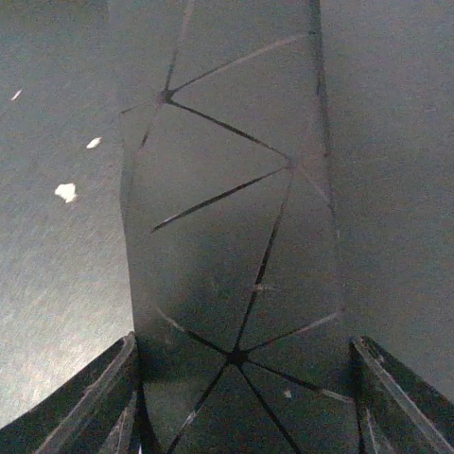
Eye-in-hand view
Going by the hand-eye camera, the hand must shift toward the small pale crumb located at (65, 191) up.
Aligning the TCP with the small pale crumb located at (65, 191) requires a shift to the left.
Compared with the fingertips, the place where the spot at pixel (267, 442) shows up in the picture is lower.
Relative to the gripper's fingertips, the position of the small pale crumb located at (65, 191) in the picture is higher.
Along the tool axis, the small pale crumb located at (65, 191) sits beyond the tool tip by 1.6 inches.
